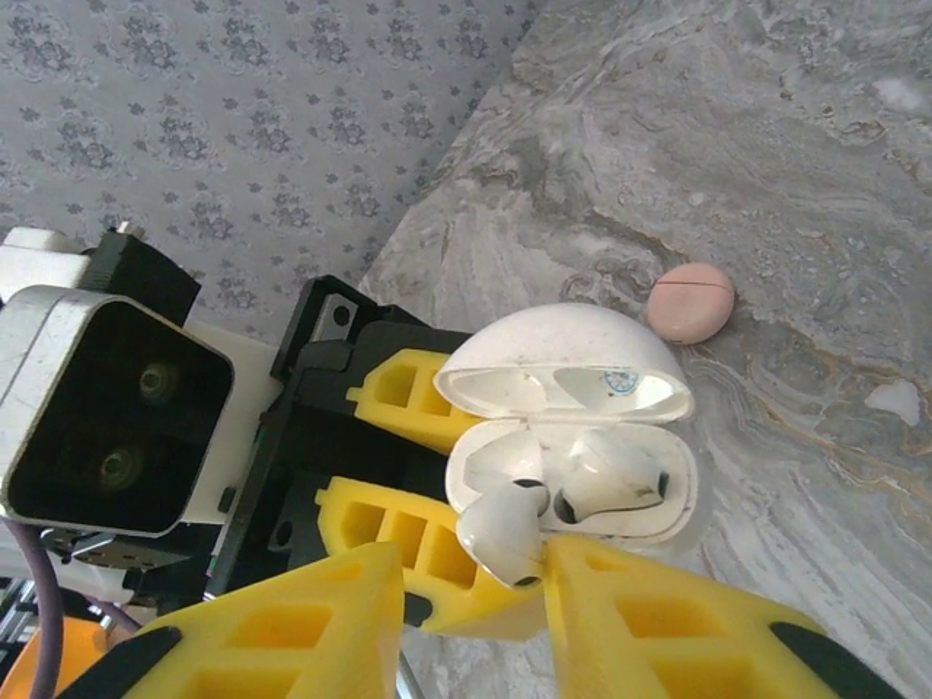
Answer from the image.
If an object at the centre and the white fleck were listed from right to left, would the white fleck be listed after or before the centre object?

Before.

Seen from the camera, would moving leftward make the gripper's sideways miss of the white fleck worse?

Yes.

